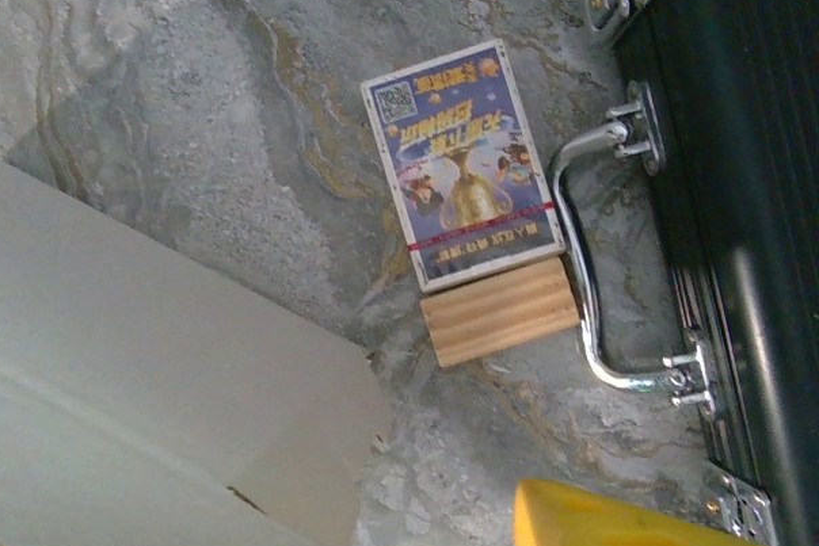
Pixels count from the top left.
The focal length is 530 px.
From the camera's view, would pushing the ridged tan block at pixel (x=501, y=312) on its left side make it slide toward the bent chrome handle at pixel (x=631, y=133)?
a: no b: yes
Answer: b
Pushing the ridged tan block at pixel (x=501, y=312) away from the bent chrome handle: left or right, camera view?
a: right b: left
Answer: b
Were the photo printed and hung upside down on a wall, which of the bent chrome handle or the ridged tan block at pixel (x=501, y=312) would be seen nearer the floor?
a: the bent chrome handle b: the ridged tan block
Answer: a
